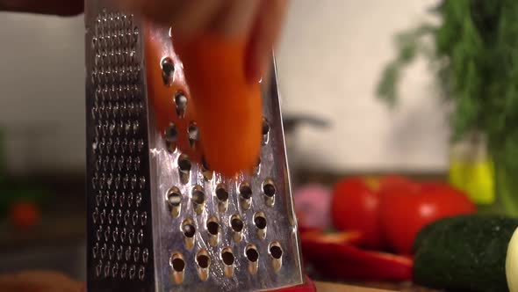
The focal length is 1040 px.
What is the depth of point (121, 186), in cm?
58.8
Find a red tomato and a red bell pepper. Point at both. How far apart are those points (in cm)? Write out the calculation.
Red tomato: pixel (418, 210), depth ~ 80.8 cm
Red bell pepper: pixel (354, 261), depth ~ 71.6 cm
Gap across the image ~ 6.5 cm
Depth gap = 80.8 - 71.6 = 9.2 cm
Distance = sqrt(gap across the image**2 + depth gap**2) = sqrt(6.5**2 + 9.2**2) = 11.3 cm
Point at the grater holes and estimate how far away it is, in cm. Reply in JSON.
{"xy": [203, 264], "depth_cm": 56.9}
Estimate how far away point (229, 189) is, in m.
0.583
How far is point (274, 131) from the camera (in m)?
0.591
